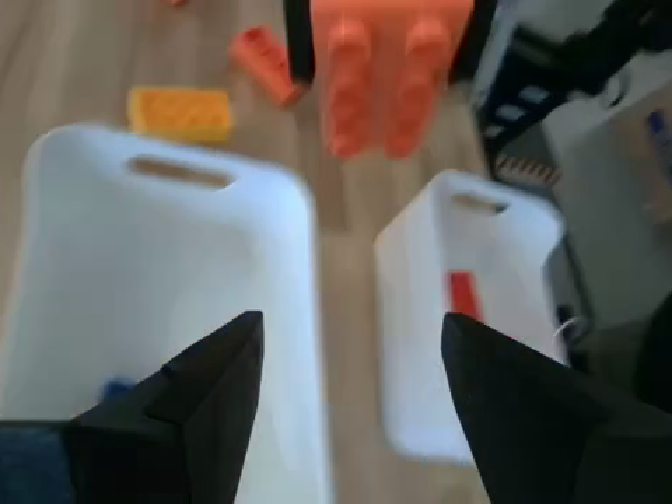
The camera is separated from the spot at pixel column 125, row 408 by 6cm.
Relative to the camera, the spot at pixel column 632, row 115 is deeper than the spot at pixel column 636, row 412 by 273cm.
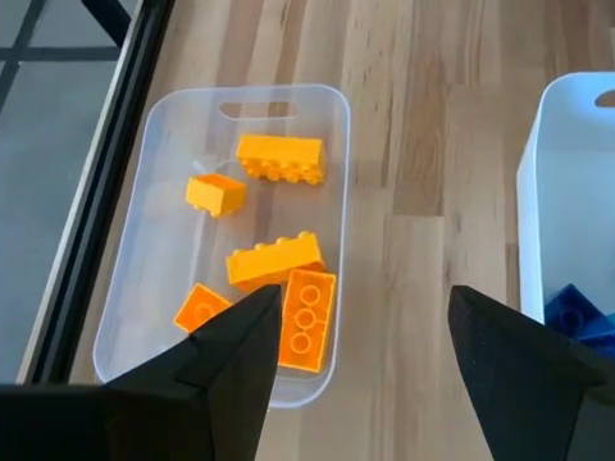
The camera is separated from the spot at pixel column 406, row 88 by 35cm.
